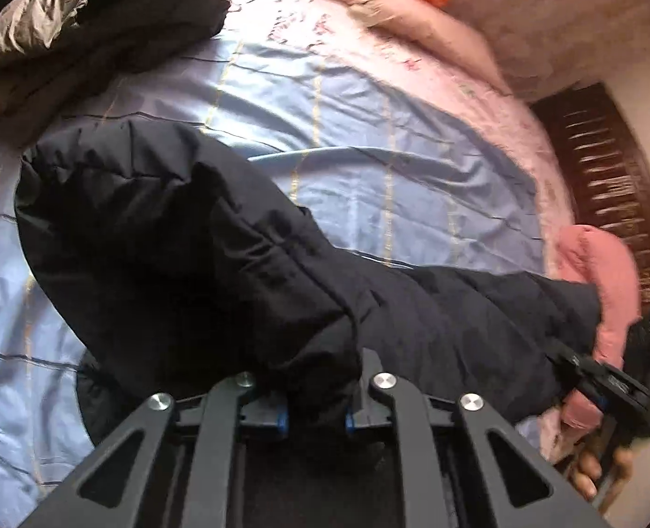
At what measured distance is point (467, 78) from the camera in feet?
2.56

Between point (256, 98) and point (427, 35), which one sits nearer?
point (256, 98)

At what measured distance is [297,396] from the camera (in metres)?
0.09

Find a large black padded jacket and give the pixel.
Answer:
(203,256)

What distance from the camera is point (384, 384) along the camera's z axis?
82 millimetres

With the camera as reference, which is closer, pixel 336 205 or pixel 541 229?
pixel 336 205

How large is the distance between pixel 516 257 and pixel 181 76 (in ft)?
2.65

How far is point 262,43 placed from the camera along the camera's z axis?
41.2 centimetres

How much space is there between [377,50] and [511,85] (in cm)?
109.7

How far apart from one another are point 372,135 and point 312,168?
156 millimetres

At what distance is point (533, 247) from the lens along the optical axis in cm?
66.7

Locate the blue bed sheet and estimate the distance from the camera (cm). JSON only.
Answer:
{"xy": [384, 167], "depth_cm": 46.0}

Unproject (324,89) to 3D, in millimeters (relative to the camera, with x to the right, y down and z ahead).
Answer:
(1, -312, 445)

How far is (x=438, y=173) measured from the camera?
1.732 ft

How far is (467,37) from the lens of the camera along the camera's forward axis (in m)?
0.76

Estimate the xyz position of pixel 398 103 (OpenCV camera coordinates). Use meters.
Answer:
(0.163, -0.346, 0.535)

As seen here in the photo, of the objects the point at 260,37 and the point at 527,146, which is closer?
the point at 260,37

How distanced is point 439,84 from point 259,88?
1.898ft

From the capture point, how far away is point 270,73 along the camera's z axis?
40.1cm

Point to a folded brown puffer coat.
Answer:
[81, 37]
